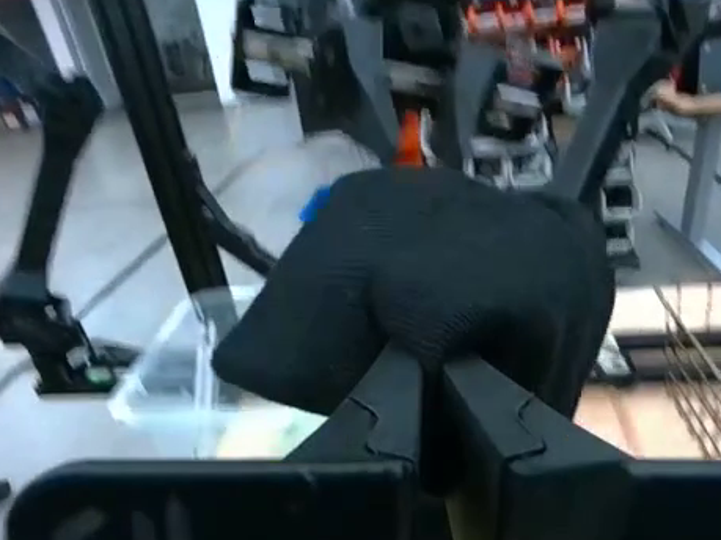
The black cloth located at (413,336) and the spot at pixel (644,237): which is further from the camera? Answer: spot at pixel (644,237)
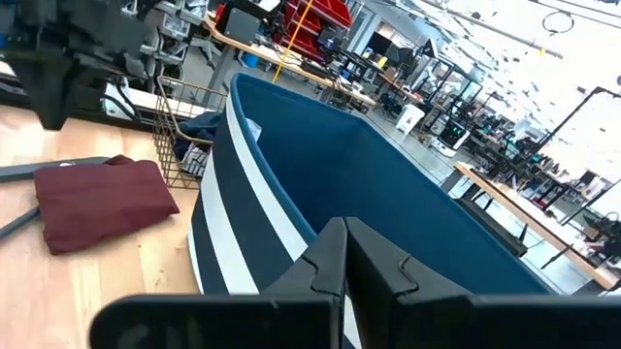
The spot at pixel (245,37) and the striped basket located at (359,184): which is further from the camera? Answer: spot at pixel (245,37)
